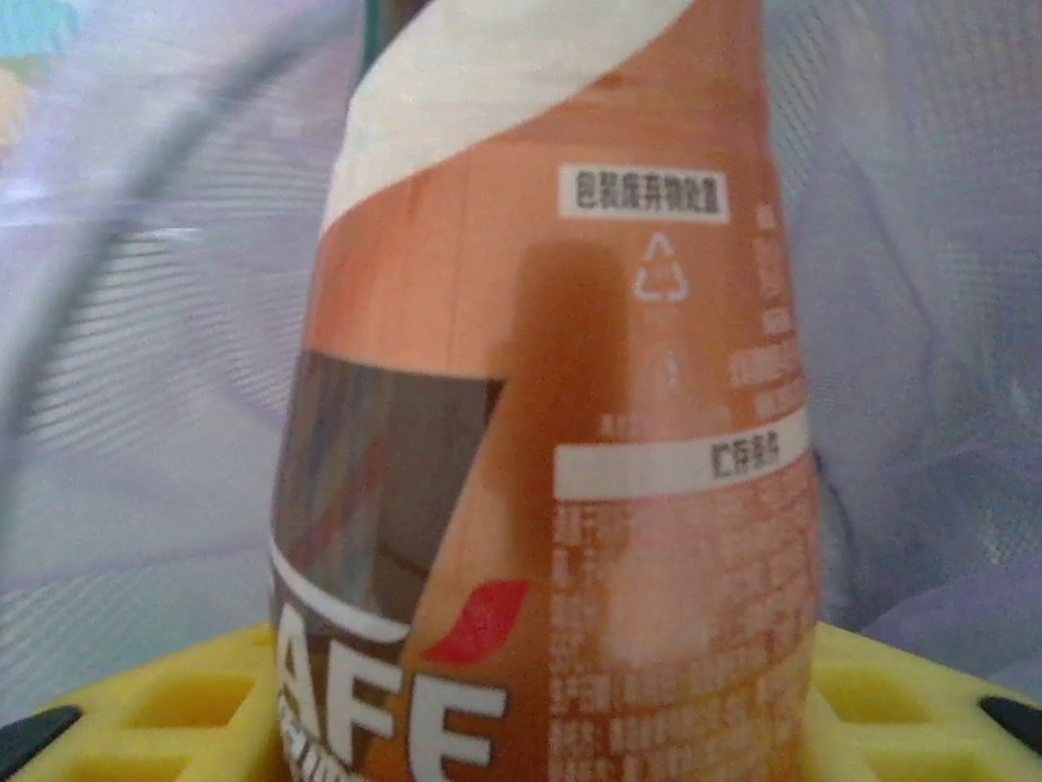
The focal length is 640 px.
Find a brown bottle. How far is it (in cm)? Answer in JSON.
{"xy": [554, 408], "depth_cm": 4.9}
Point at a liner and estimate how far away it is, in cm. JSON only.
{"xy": [928, 245], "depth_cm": 16.4}
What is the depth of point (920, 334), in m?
0.190
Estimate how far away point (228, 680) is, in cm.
7.0
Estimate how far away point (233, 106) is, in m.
0.146
